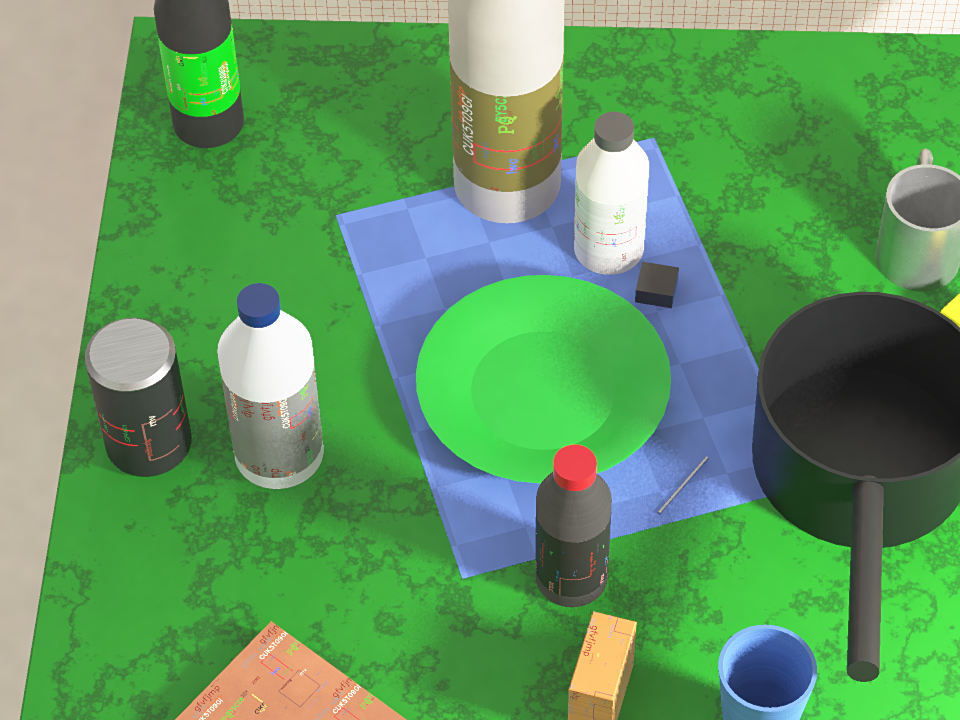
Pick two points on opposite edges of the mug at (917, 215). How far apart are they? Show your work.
True size ≈ 11.1 cm
Endpoints: (917, 158), (917, 290)
Apparent size = 290 − 158 = 132 px
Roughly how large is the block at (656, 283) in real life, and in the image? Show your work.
True size ≈ 3.3 cm
Endpoints: (653, 304), (660, 264)
Apparent size = √((660 − 653)² + (304 − 264)²) = 41 px
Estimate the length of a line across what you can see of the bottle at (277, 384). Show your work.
True size ≈ 6.6 cm
Endpoints: (224, 391), (315, 380)
Apparent size = √((315 − 224)² + (391 − 380)²) = 92 px
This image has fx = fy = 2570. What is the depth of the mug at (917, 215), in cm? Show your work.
Depth = focal length × true size / apparent size = 2570 × 11.1 / 132 = 216.1 cm
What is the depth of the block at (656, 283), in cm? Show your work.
Depth = focal length × true size / apparent size = 2570 × 3.3 / 41 = 206.9 cm
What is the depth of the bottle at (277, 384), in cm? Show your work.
Depth = focal length × true size / apparent size = 2570 × 6.6 / 92 = 184.4 cm
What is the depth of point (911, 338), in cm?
195.3
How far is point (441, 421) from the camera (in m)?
1.958
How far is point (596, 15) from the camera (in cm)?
244.3
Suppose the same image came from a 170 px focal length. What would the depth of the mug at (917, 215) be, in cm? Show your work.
Depth = focal length × true size / apparent size = 170 × 11.1 / 132 = 14.3 cm
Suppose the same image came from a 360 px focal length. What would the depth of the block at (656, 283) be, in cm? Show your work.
Depth = focal length × true size / apparent size = 360 × 3.3 / 41 = 29.0 cm
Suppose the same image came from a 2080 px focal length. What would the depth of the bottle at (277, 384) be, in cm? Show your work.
Depth = focal length × true size / apparent size = 2080 × 6.6 / 92 = 149.2 cm
